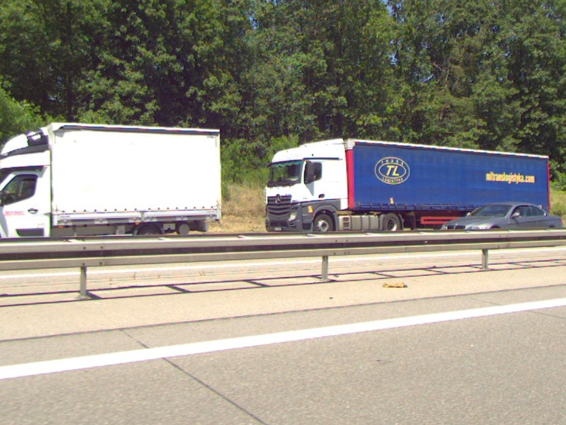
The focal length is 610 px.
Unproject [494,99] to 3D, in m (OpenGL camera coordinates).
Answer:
(21.84, 11.25, -64.28)

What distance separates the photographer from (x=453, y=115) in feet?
201

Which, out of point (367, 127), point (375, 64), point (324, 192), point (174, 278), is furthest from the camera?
point (367, 127)

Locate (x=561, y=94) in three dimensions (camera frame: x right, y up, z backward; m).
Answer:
(30.02, 12.34, -67.58)

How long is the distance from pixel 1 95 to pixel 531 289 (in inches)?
1019

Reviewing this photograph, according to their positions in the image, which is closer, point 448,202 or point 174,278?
point 174,278

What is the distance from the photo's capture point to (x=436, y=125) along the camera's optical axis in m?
61.6

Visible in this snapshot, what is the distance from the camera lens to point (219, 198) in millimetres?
17984

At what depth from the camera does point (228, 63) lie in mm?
48024

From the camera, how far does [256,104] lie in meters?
56.9

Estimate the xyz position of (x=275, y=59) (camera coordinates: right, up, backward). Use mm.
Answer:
(-679, 12507, -51011)

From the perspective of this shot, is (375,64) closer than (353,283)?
No

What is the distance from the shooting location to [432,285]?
9303 mm

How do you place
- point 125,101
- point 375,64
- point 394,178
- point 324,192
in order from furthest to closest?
point 375,64 > point 125,101 > point 394,178 > point 324,192

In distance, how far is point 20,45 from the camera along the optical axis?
1497 inches

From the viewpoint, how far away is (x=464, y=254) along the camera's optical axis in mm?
13919

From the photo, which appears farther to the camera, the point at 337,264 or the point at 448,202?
the point at 448,202

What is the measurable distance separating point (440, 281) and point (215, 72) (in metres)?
38.2

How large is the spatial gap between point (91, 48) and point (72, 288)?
117ft

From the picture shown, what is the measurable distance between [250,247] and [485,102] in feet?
191

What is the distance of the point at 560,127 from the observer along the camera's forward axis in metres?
67.7

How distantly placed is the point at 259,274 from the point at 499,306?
366cm

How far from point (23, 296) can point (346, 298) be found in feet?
13.6
